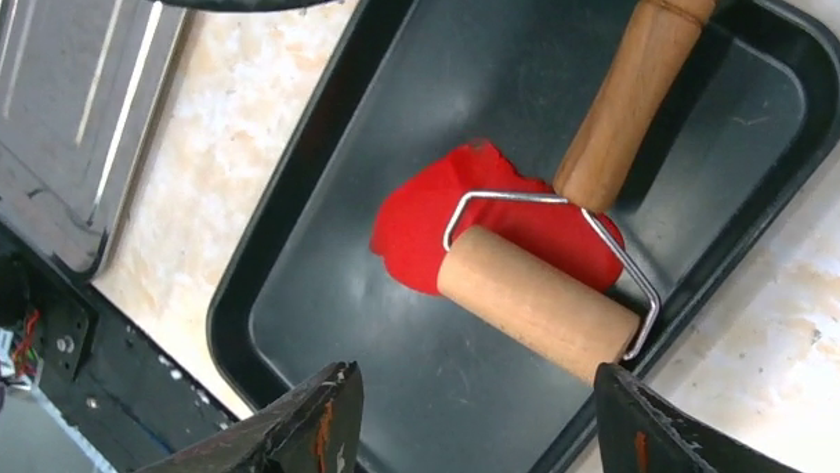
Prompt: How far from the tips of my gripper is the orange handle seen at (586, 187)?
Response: 13.3 cm

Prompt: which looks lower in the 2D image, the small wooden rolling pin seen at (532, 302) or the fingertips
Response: the fingertips

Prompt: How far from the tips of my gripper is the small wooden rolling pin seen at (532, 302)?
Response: 13.2 cm

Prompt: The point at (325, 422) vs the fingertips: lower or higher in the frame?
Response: lower

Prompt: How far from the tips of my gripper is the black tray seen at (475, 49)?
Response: 23.1 cm

